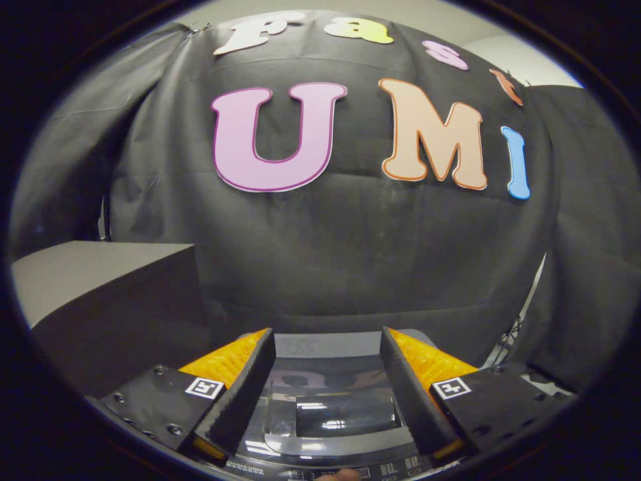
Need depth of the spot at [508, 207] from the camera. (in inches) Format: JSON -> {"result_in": 18}
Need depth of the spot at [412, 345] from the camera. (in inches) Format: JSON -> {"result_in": 4}
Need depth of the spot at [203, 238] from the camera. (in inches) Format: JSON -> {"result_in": 19}
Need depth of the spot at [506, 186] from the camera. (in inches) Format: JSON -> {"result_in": 18}
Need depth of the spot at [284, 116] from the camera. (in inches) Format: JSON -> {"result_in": 16}
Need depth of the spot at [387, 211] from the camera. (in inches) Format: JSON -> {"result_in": 18}
